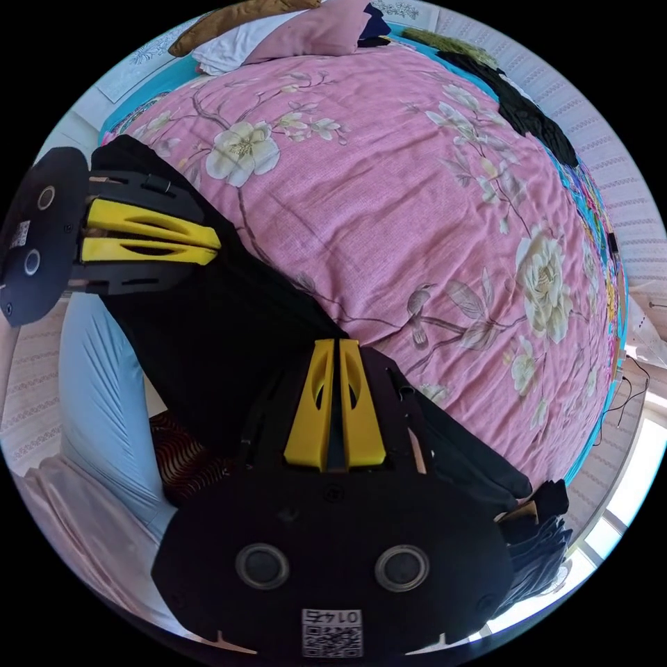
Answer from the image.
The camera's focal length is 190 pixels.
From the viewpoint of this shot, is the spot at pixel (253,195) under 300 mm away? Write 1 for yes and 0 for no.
1
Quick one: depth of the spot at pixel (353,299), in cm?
19.8 cm
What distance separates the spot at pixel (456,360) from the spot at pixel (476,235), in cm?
17.6 cm
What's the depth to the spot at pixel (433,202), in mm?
196 mm
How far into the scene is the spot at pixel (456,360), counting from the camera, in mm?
214 mm
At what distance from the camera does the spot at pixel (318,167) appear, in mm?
177 mm
